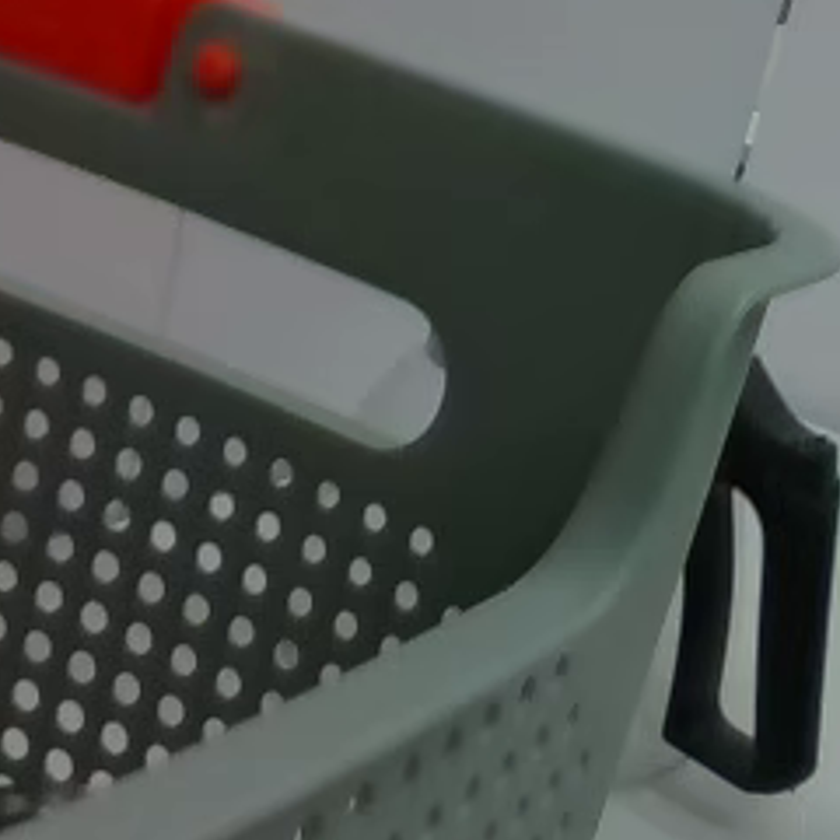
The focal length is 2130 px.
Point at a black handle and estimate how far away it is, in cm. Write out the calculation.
Pixel: (782, 463)
Endpoints: (736, 784), (780, 394)
Apparent size = sqrt((780 - 736)**2 + (784 - 394)**2) = 392 px
Real size ~ 10.0 cm
Distance = focal length * real size / apparent size = 2130 * 10.0 / 392 = 54.3 cm
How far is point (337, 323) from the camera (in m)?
0.708
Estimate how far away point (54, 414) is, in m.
0.380
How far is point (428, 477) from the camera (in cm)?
35.2
